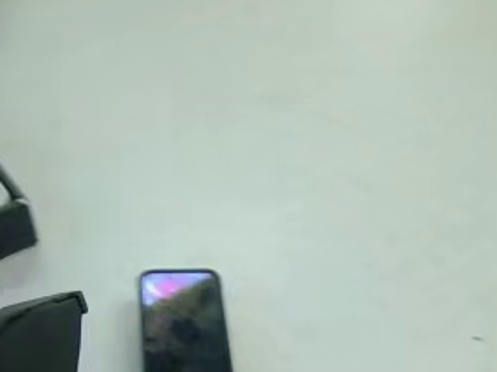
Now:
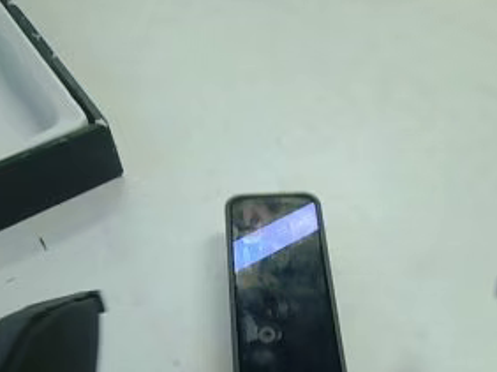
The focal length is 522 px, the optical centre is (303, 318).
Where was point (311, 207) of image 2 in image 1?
[212, 281]
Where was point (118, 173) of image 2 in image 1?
[33, 242]
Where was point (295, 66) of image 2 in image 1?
[198, 151]
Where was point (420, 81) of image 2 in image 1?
[305, 172]
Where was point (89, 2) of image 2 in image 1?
[5, 78]
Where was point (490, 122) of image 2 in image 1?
[361, 209]
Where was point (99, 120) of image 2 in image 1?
[21, 199]
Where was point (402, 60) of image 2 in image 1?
[290, 152]
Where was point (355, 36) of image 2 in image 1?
[251, 128]
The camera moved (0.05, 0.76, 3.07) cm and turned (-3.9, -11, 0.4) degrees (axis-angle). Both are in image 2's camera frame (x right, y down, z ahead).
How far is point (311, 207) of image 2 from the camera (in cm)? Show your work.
In image 1: (212, 281)
Lens distortion: small
Without the rotation = (212, 281) rotated by (3.9, 11, -0.4) degrees = (313, 246)
Disparity in y = 246 - 207 = 39 px
Pixels from centre = 246 - 318 = -72 px
Depth = (focal length × move down - pixels from centre × move ahead) / disparity = (522 × 0.76 - (-72) × 3.07) / 39 = (396.72 - (-221.04)) / 39 = 617.76 / 39 = 15.8 cm
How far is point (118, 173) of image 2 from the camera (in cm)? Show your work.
In image 1: (33, 242)
Lens distortion: small
Without the rotation = (33, 242) rotated by (3.9, 11, -0.4) degrees = (147, 214)
Disparity in y = 214 - 173 = 41 px
Pixels from centre = 214 - 318 = -104 px
Depth = (focal length × move down - pixels from centre × move ahead) / disparity = (522 × 0.76 - (-104) × 3.07) / 41 = (396.72 - (-319.28)) / 41 = 716 / 41 = 17.5 cm
